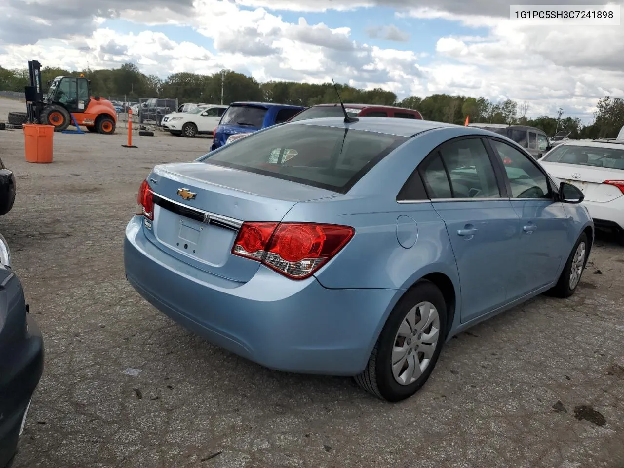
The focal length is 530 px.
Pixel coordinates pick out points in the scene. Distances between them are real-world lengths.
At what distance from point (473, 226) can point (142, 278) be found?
2.05 m

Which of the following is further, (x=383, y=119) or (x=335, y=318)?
(x=383, y=119)

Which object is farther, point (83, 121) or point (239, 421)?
point (83, 121)

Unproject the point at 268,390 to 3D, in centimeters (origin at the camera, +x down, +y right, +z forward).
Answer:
(92, -26, 309)

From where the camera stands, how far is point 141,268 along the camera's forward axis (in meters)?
3.10

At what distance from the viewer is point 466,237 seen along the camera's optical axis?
3221 millimetres

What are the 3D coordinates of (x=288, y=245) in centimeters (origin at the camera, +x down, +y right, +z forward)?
(6, -11, 246)

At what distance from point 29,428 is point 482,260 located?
2.72m

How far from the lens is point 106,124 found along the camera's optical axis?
2316cm

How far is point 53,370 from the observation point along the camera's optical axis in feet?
10.2

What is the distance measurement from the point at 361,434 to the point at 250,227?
122 centimetres

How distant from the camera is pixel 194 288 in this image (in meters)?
2.71

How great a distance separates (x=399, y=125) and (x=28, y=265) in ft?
11.6

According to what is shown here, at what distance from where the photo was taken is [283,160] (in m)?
3.29

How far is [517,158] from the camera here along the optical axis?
4.19 meters

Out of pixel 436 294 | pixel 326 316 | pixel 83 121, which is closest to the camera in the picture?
pixel 326 316

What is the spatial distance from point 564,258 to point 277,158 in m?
2.90

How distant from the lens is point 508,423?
2941mm

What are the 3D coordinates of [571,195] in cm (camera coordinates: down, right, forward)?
(-32, 217, 442)

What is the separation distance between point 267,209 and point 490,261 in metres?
1.72

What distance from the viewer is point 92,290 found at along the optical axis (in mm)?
4363

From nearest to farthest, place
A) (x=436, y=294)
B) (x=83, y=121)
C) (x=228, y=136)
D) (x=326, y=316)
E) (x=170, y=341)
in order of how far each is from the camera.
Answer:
(x=326, y=316), (x=436, y=294), (x=170, y=341), (x=228, y=136), (x=83, y=121)

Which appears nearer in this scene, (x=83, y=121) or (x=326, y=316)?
(x=326, y=316)
